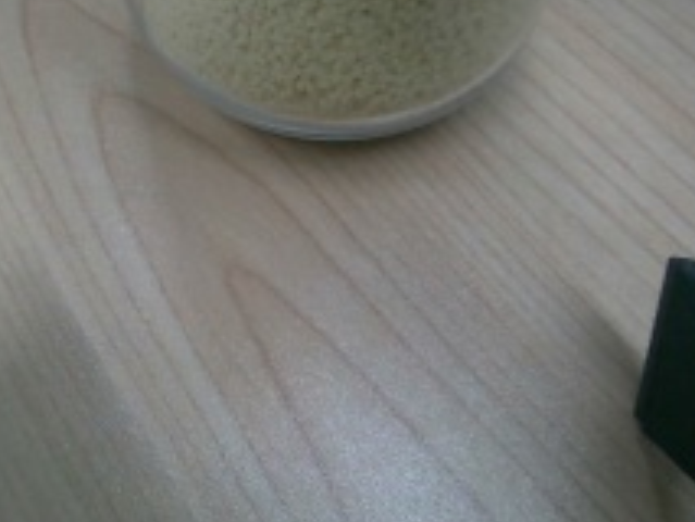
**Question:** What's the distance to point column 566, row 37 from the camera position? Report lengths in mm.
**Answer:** I'd say 116 millimetres.

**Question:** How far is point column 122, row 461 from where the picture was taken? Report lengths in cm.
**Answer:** That's 8.0 centimetres.

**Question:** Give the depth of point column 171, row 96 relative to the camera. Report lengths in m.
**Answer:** Maybe 0.103 metres.

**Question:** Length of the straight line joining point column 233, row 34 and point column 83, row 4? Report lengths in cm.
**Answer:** Close to 4.2 centimetres.

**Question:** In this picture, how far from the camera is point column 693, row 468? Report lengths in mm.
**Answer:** The camera is 78 millimetres from point column 693, row 468.

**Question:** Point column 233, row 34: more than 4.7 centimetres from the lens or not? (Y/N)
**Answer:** Y.

